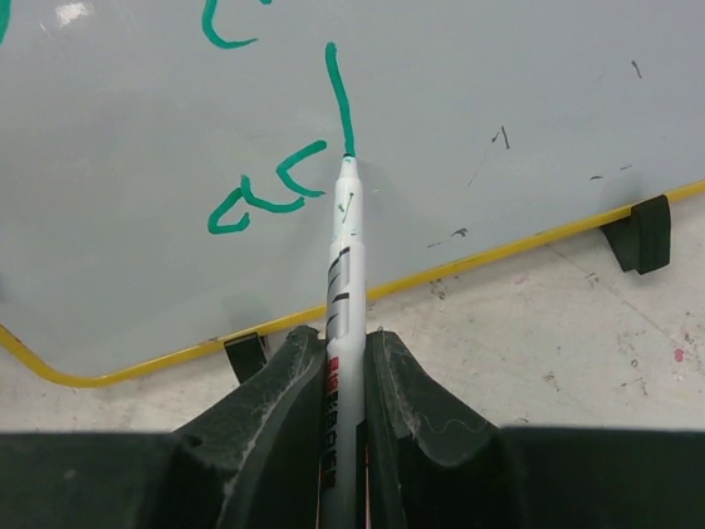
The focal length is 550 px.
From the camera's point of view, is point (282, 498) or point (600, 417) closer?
point (282, 498)

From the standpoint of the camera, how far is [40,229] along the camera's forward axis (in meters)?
0.166

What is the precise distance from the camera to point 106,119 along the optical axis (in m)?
0.149

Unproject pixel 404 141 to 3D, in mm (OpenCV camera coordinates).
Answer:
(16, -39, 172)

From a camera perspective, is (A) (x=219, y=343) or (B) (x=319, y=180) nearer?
(B) (x=319, y=180)

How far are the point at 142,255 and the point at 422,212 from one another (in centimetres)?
9.7

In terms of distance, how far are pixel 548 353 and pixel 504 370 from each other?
0.019 m

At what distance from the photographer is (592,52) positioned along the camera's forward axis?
0.509 feet

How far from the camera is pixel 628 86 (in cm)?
16.4

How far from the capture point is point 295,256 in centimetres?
19.7

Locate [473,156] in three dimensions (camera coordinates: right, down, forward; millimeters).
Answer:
(40, -35, 180)

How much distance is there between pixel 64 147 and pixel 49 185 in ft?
0.045

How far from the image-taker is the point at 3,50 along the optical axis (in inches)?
5.18

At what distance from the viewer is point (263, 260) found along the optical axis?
0.195m

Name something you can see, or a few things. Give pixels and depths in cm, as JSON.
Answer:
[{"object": "marker", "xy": [347, 267], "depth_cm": 14.2}]

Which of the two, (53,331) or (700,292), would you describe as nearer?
(53,331)

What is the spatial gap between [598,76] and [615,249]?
9.4cm

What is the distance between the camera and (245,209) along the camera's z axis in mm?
178
